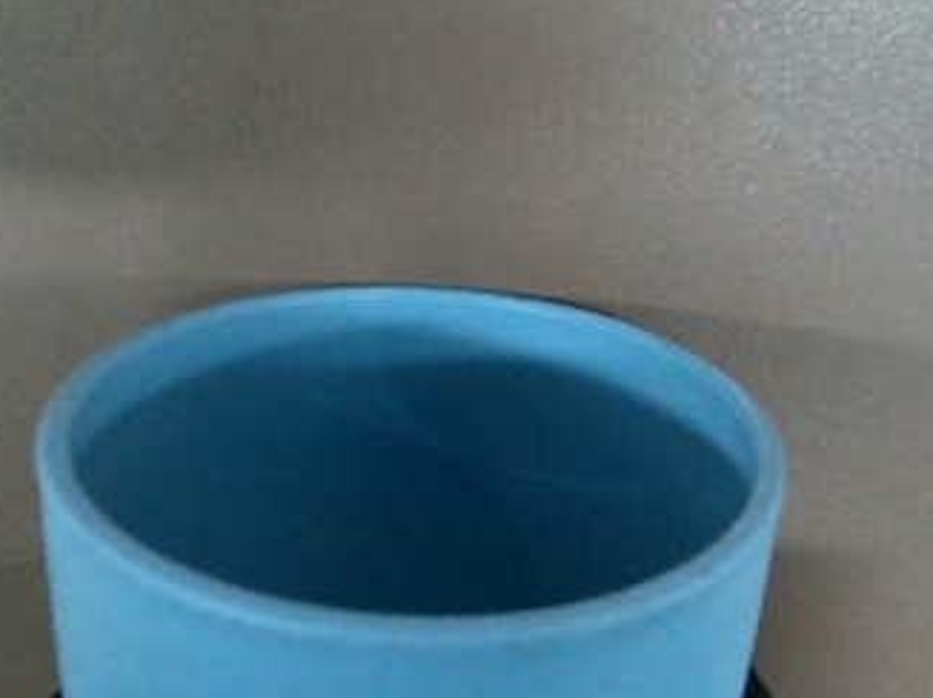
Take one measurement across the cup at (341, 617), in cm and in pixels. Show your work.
Actual span ≈ 6.9 cm
Opposite edges: (55, 617), (756, 617)
Span in the image = 756 − 55 = 701 px
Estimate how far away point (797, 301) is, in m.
0.152
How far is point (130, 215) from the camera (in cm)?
15.2
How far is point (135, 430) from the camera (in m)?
0.131
